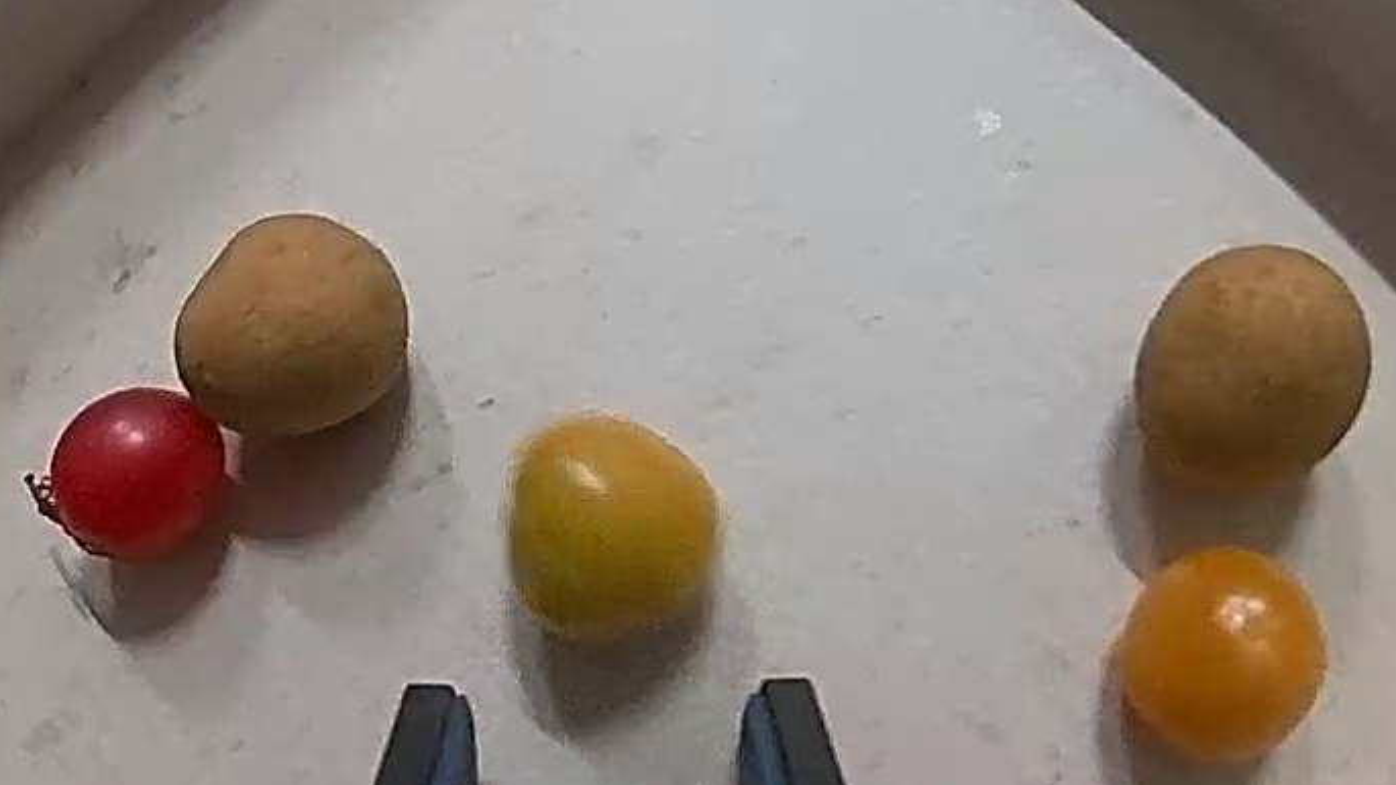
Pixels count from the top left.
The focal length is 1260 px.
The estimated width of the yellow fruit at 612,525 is 20 millimeters.
